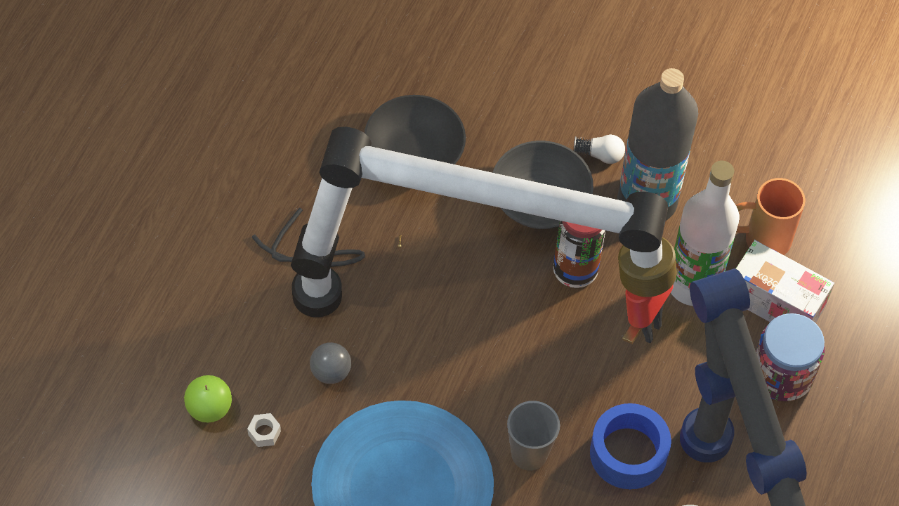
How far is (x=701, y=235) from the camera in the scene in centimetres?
294.1

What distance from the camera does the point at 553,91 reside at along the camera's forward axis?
3.277 m

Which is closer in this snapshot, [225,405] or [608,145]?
[225,405]

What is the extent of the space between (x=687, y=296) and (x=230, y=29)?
806 millimetres

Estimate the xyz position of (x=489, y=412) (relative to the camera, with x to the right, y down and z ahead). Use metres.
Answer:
(0.054, 0.219, 3.012)

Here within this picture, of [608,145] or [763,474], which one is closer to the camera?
[763,474]

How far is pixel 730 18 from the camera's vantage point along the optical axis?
3352mm

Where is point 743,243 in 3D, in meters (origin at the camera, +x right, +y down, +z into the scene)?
(0.421, -0.014, 3.156)

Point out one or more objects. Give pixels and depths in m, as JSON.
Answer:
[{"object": "ball", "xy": [330, 362], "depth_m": 2.982}, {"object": "nut", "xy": [261, 422], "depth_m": 2.983}]

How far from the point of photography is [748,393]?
274.4cm

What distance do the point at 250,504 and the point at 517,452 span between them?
364 mm

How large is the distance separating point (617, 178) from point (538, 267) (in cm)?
19.1

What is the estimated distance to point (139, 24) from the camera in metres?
3.315

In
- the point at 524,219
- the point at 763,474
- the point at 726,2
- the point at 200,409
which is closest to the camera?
the point at 763,474

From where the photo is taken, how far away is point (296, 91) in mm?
3264

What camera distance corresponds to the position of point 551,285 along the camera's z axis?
3113 millimetres

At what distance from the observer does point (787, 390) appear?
2.997 meters

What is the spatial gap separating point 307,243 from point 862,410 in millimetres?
797
